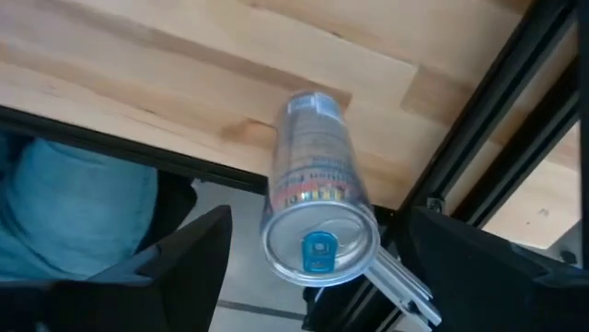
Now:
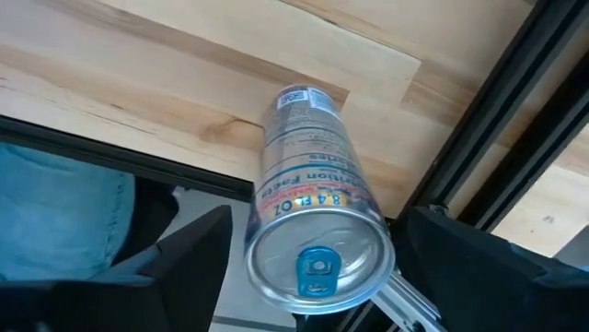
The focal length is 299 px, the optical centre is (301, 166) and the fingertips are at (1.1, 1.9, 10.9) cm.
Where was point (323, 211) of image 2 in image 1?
[322, 204]
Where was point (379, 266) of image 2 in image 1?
[369, 248]
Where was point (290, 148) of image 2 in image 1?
[297, 150]
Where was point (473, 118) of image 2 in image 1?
[466, 120]
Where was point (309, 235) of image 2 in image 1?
[312, 222]
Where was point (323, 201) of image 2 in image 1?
[322, 196]
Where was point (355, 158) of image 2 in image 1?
[353, 158]
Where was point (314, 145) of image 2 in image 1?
[317, 148]
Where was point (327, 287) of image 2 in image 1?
[326, 264]
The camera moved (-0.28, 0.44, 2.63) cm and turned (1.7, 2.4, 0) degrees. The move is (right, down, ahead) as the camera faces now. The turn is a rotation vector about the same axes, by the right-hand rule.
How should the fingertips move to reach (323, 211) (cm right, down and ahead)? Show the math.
In image 1: (322, 204)
Lens distortion: small
Corrected for the turn = (322, 204) rotated by (-1.7, -2.4, 0) degrees = (310, 213)
Disparity in x = 310 − 323 = -13 px
Pixels from centre = 310 − 301 = 9 px
Depth = (focal length × move right − pixels from centre × move ahead) ÷ disparity = (299 × (-0.28) − 9 × 2.63) ÷ (-13) = (-83.72 − 23.67) ÷ (-13) = -107.39 ÷ (-13) = 8.3 cm
Right of the camera = (x − centre x) × depth ÷ focal length = (323 − 301) × 8.3 ÷ 299 = 0.6 cm
Down from the camera = (y − centre y) × depth ÷ focal length = (211 − 166) × 8.3 ÷ 299 = 1.2 cm
From the fingertips = (right, down, depth) − fingertips = (0.6, 1.2, 8.3) − (1.1, 1.9, 10.9) = (-0.5, -0.7, -2.6) cm
Would closing now pinch that exact spot? maybe
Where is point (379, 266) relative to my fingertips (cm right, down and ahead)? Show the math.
In image 1: (369, 248)
Lens distortion: small
Corrected for the turn = (369, 248) rotated by (-1.7, -2.4, 0) degrees = (356, 257)
Disparity in x = 356 − 379 = -23 px
Pixels from centre = 356 − 301 = 55 px
Depth = (focal length × move right − pixels from centre × move ahead) ÷ disparity = (299 × (-0.28) − 55 × 2.63) ÷ (-23) = (-83.72 − 144.65) ÷ (-23) = -228.37 ÷ (-23) = 9.9 cm
Right of the camera = (x − centre x) × depth ÷ focal length = (379 − 301) × 9.9 ÷ 299 = 2.6 cm
Down from the camera = (y − centre y) × depth ÷ focal length = (266 − 166) × 9.9 ÷ 299 = 3.3 cm
From the fingertips = (right, down, depth) − fingertips = (2.6, 3.3, 9.9) − (1.1, 1.9, 10.9) = (1.5, 1.4, -1.0) cm
Would closing now pinch that exact spot? maybe
